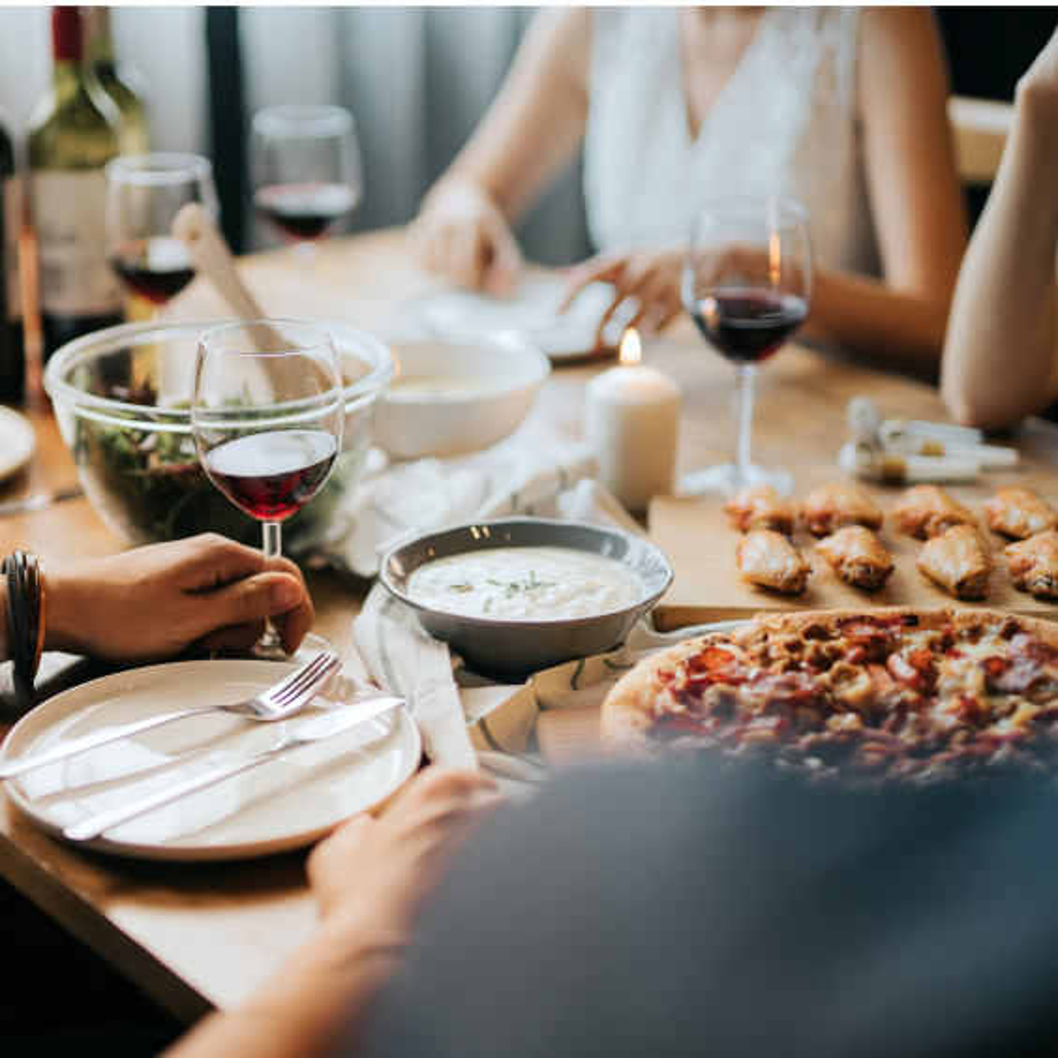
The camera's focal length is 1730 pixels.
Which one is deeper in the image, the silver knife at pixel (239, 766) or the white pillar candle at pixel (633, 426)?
white pillar candle
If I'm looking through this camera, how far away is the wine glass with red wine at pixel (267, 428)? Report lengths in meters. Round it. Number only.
0.97
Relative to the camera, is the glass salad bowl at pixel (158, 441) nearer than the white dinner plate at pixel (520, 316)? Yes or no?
Yes.
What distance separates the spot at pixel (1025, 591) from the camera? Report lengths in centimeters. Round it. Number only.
106
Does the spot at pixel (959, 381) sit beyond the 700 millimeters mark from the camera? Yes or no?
Yes.
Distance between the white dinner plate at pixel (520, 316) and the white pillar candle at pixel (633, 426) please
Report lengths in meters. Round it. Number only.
0.45
